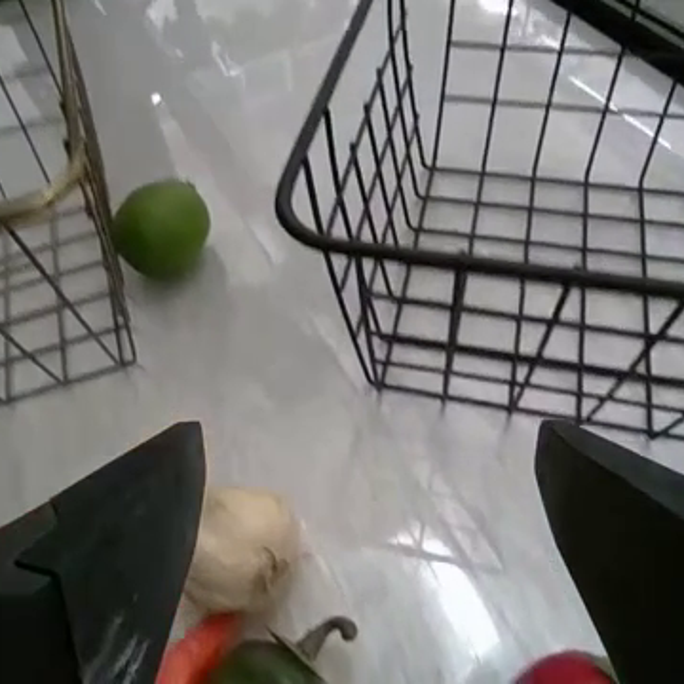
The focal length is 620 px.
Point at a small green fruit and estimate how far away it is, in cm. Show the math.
Position in the image: (160, 228)
Edge pixels: (160, 181), (160, 278)
Size in pixels = 278 - 181 = 97 px
Real size ≈ 5.0 cm
Depth = focal length × real size / size in pixels = 620 × 5.0 / 97 = 32.0 cm
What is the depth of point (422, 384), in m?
0.287
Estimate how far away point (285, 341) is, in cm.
31.1
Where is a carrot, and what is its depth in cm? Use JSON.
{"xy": [194, 654], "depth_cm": 21.0}
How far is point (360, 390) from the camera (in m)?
0.290
